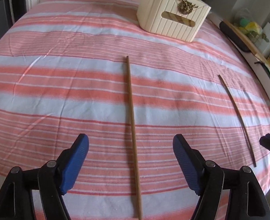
Q1. Estimate depth: the cream utensil holder at (172,12).
a. 0.914 meters b. 0.480 meters c. 0.252 meters d. 1.743 meters
A1. c

Q2. Which is nearest the camera out of the spot at pixel (26,18) and the spot at pixel (143,102)?
a. the spot at pixel (143,102) b. the spot at pixel (26,18)
A2. a

Q3. If you measured from the camera, how much farther would the spot at pixel (148,98) be than the spot at pixel (218,198)?
a. 0.074 meters b. 0.584 meters c. 0.293 meters d. 0.147 meters
A3. d

